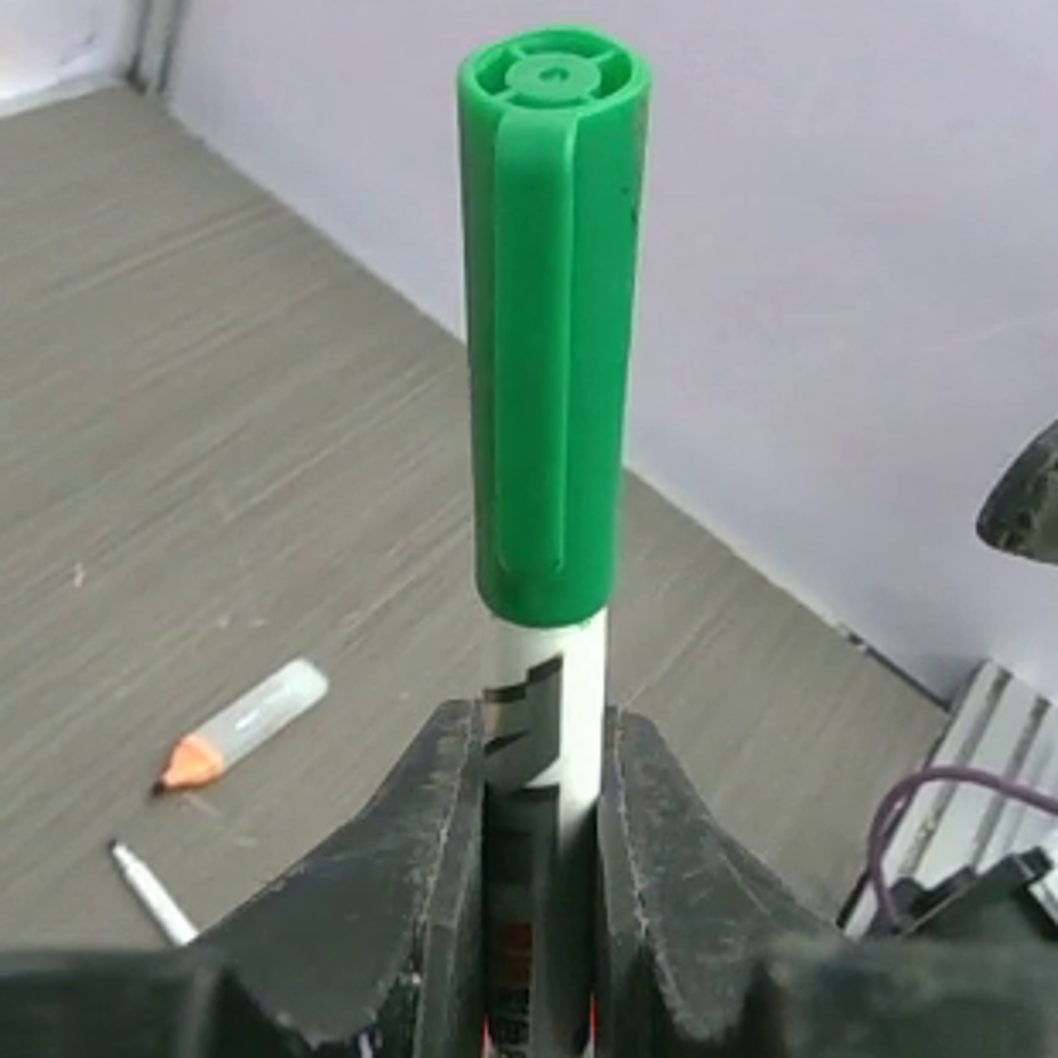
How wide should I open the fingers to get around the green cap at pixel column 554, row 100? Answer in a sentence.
The width across the green cap at pixel column 554, row 100 works out to 1.1 cm.
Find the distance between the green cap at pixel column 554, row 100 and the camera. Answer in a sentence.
Looking through the camera, the green cap at pixel column 554, row 100 is about 8.3 cm away.
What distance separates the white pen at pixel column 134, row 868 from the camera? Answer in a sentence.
The scene depth at the white pen at pixel column 134, row 868 is 55.8 cm.
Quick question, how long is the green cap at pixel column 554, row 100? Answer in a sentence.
At full length, the green cap at pixel column 554, row 100 measures close to 4.3 cm.
